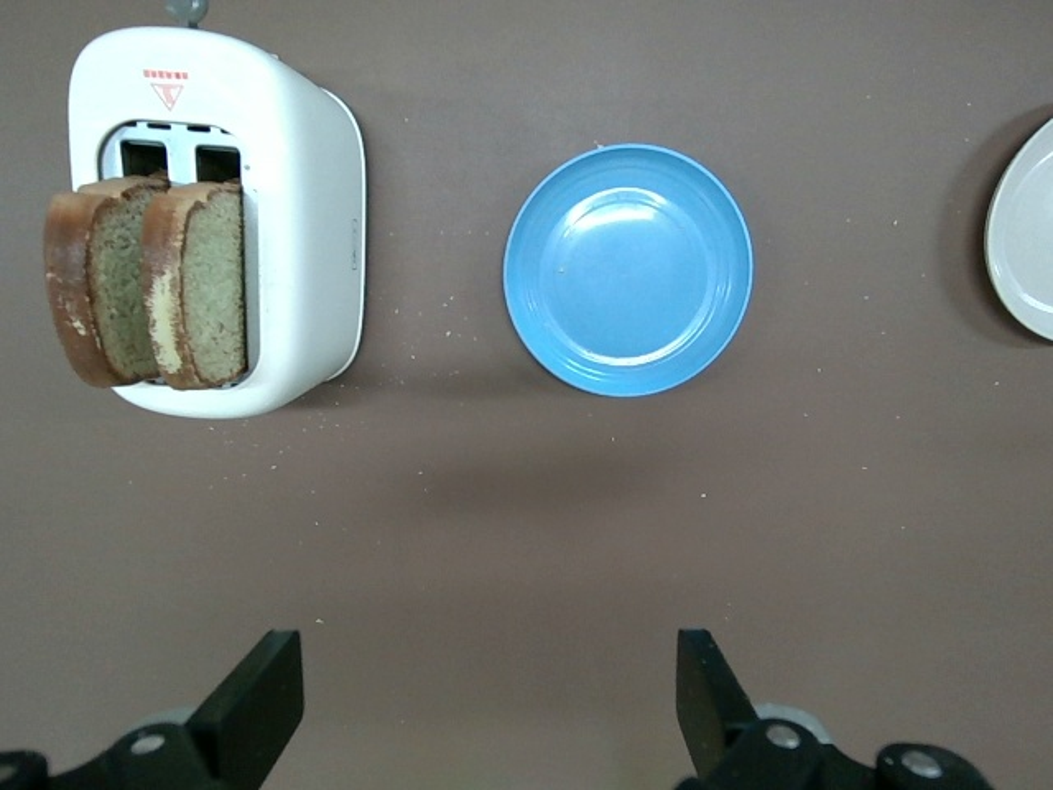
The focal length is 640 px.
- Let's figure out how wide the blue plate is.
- 19.4cm
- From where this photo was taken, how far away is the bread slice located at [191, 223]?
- 30.5cm
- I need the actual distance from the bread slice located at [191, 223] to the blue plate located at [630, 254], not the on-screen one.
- 32.7cm
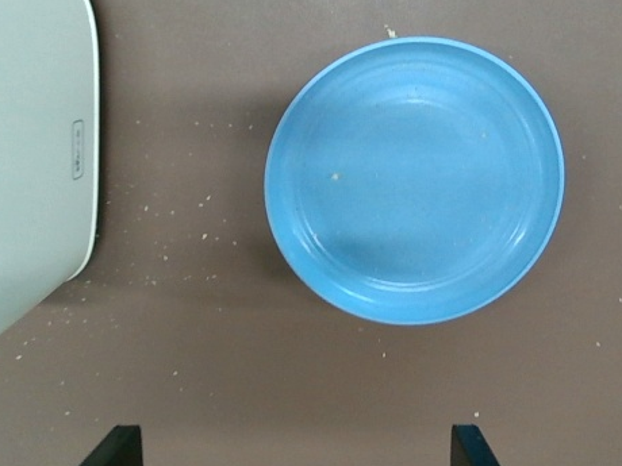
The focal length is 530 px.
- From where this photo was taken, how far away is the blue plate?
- 36.3cm
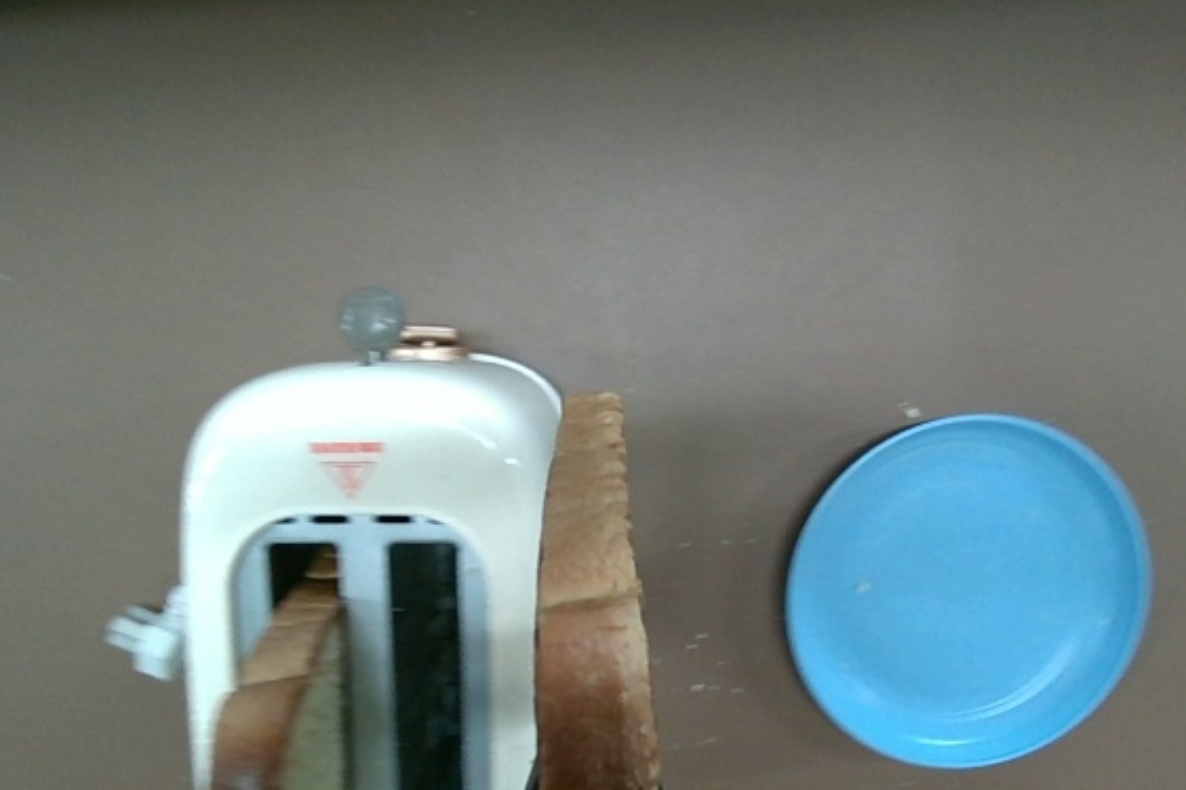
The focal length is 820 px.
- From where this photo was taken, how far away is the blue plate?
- 45.6cm
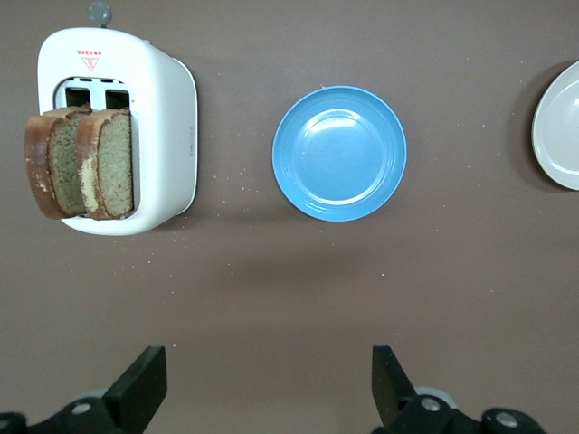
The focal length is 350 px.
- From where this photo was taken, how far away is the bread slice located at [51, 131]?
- 30.8cm
